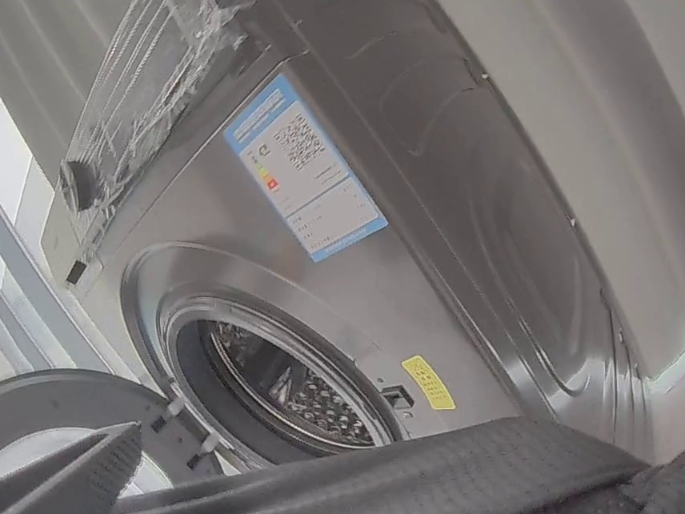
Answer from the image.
[request] How long is the blue-and-white label at (297, 166) physically? Round it.
[reply] Around 11 centimeters.
[request] depth of the blue-and-white label at (297, 166)
Round it.
[reply] Around 26 centimeters.
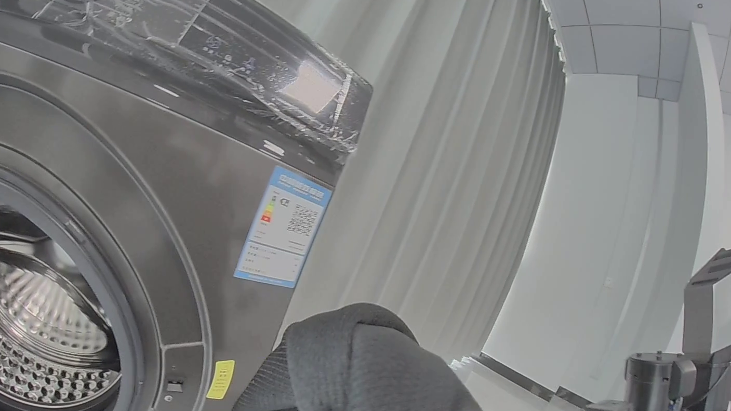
[request] depth of the blue-and-white label at (294, 205)
Round it.
[reply] Around 25 centimeters.
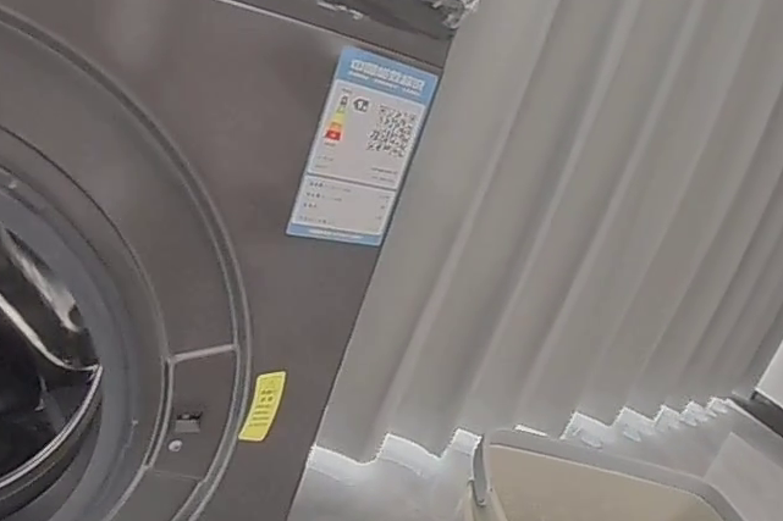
[request] depth of the blue-and-white label at (375, 111)
Round it.
[reply] Around 35 centimeters.
